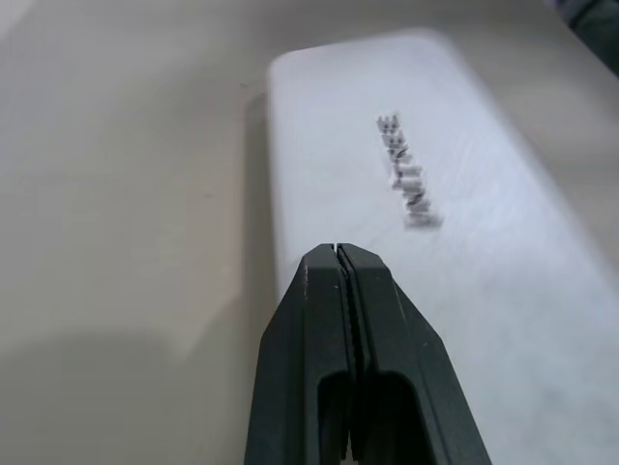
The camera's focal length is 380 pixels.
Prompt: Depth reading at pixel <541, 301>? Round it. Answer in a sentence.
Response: I'd estimate 4 inches.

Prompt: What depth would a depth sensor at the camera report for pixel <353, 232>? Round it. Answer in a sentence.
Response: The camera is 4 inches from pixel <353, 232>.

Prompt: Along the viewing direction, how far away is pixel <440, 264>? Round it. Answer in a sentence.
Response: Pixel <440, 264> sits about 4 inches away.

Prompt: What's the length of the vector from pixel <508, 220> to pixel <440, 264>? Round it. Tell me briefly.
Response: roughly 1 inch

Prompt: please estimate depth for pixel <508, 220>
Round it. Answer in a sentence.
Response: It's roughly 4 inches from the lens.

